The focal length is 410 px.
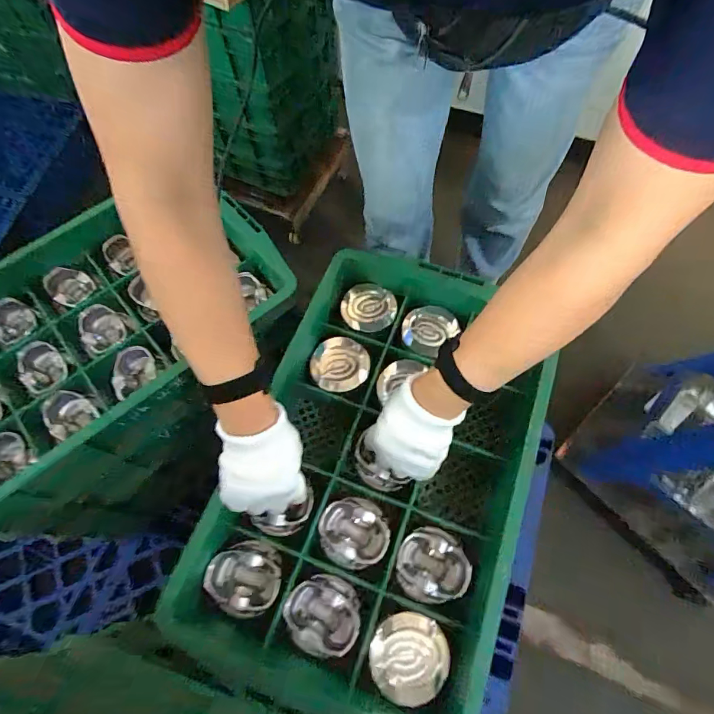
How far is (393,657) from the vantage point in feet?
1.394

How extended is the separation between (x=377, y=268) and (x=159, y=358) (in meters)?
0.333

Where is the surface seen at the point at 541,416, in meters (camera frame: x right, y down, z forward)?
(0.220, 0.071, 0.485)

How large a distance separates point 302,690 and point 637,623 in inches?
31.34

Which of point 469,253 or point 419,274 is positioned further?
point 469,253

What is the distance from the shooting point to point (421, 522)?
1.629ft

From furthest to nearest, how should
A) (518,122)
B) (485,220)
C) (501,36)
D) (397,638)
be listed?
(485,220)
(518,122)
(397,638)
(501,36)

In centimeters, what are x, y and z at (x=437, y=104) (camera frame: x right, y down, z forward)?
(10.9, -34.0, 55.5)

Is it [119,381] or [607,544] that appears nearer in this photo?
[119,381]

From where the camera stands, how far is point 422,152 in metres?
0.603

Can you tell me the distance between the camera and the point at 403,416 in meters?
0.425

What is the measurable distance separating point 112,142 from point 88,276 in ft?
1.399

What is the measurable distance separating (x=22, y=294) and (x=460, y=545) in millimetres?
689

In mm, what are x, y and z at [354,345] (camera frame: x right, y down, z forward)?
(-3, -16, 562)

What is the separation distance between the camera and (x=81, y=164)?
0.588 m

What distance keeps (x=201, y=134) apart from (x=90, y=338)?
1.382ft

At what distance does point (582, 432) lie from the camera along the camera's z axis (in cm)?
103.0

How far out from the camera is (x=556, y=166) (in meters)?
0.670

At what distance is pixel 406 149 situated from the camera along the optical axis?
23.00 inches

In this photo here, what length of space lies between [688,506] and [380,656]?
2.261 feet

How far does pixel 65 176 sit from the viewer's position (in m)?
0.575

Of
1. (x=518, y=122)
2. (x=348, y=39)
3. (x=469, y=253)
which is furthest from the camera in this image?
(x=469, y=253)

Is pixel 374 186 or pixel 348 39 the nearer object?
pixel 348 39
